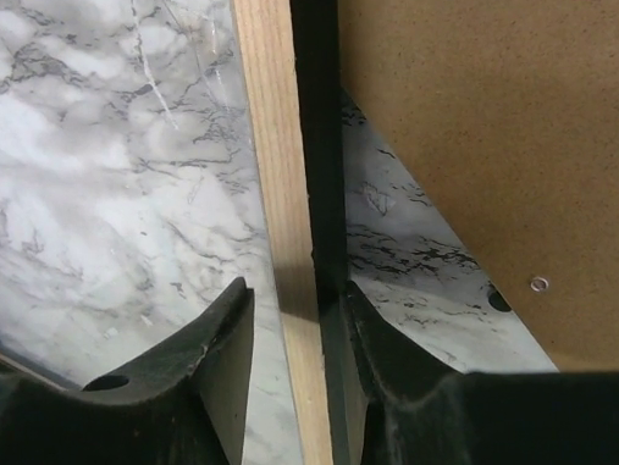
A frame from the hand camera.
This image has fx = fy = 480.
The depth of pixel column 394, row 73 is 4.4 inches.
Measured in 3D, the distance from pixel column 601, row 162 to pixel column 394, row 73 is 2.0 inches.
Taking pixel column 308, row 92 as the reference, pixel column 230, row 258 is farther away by 2.9 inches.
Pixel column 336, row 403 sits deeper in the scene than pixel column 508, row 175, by 2.3 inches.
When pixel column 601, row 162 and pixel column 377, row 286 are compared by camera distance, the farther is pixel column 377, row 286.
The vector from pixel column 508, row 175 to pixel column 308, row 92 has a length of 2.0 inches.
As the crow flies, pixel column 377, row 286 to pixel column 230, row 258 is 2.4 inches.
